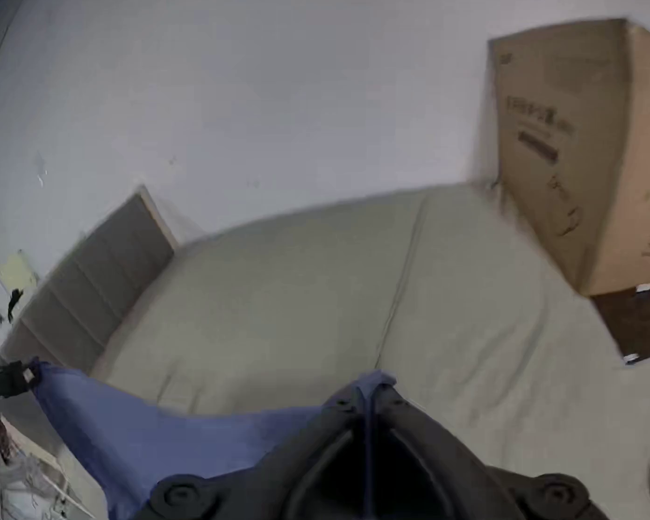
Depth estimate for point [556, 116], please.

34 centimetres.

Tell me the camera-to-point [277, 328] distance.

56 centimetres.

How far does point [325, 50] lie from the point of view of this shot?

68 centimetres.

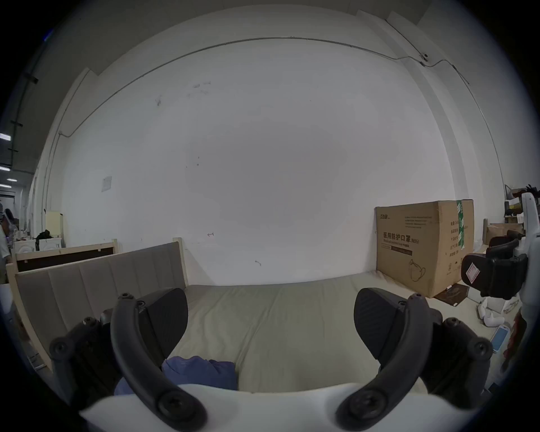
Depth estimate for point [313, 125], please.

110 centimetres.

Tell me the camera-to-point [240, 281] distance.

110 centimetres.

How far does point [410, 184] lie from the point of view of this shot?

104 centimetres.

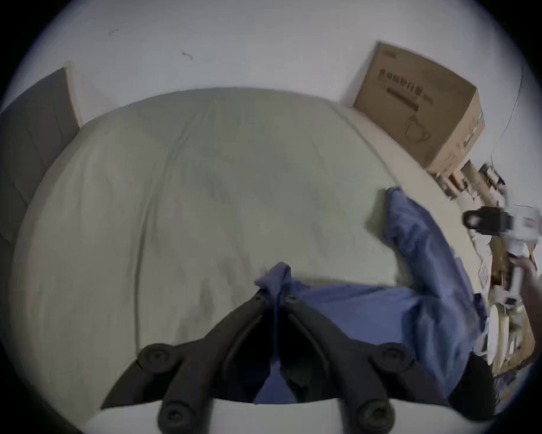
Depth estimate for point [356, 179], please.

30 centimetres.

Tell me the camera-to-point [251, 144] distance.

30 centimetres.

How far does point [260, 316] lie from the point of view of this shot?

8 centimetres.

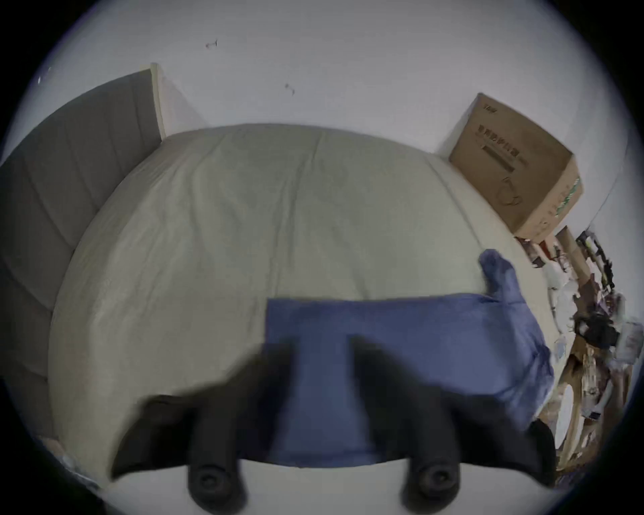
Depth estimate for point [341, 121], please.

71 centimetres.

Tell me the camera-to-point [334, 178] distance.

43 centimetres.

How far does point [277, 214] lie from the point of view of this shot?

32 centimetres.

